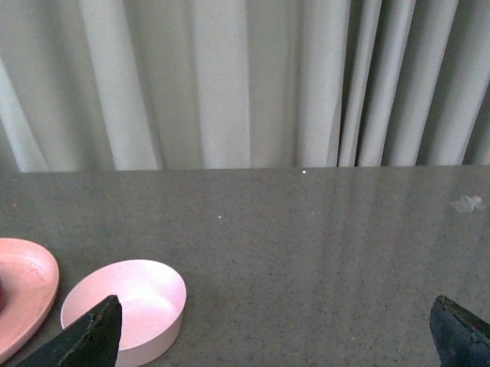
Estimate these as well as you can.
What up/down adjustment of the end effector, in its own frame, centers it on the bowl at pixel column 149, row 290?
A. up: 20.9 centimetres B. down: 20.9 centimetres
B. down: 20.9 centimetres
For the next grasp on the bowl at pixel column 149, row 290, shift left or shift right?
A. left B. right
A. left
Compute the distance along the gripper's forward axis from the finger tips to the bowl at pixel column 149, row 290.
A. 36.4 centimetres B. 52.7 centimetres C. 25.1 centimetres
C. 25.1 centimetres
